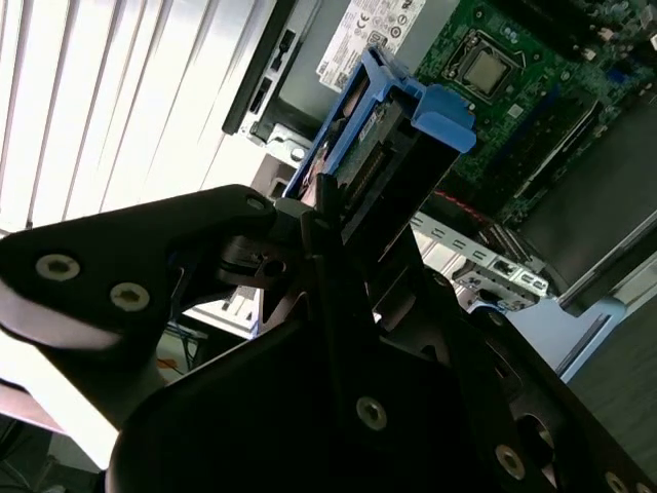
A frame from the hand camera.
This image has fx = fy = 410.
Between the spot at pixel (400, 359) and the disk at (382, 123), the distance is 8.2 centimetres.
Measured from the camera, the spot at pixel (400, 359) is 8.6 centimetres away.
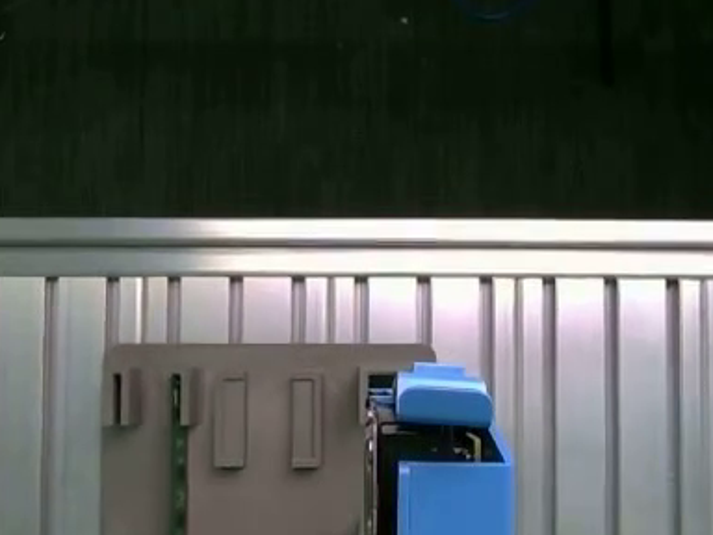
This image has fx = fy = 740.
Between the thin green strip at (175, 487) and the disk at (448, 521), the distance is 35.6 centimetres.
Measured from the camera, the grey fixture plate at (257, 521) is 44.1 centimetres away.
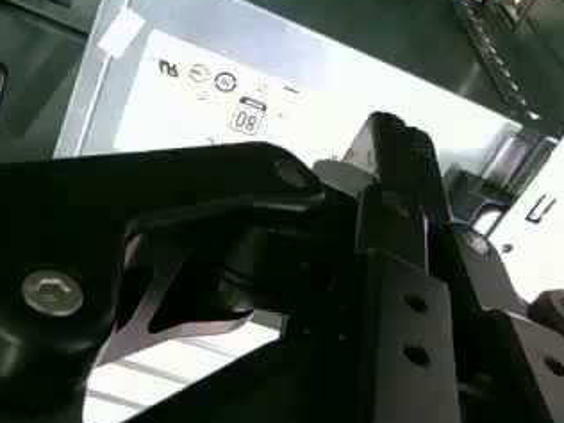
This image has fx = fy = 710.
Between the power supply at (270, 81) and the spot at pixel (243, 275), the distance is 11.4 centimetres.
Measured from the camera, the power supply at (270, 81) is 21.3 centimetres away.
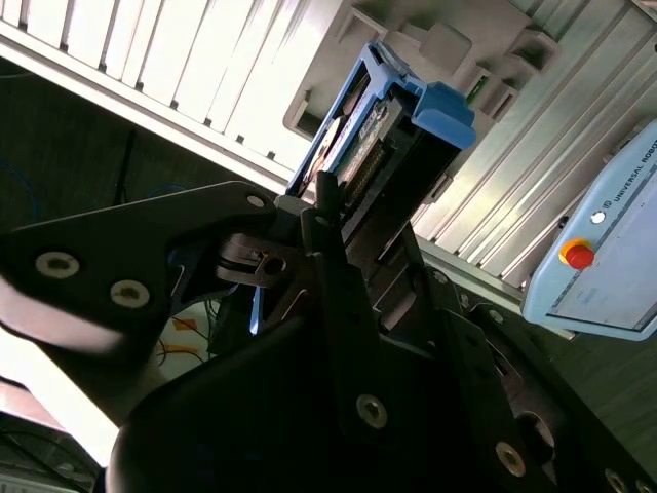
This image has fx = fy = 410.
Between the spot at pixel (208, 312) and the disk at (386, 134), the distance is 145.0 centimetres.
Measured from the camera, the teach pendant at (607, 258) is 50.9 centimetres away.
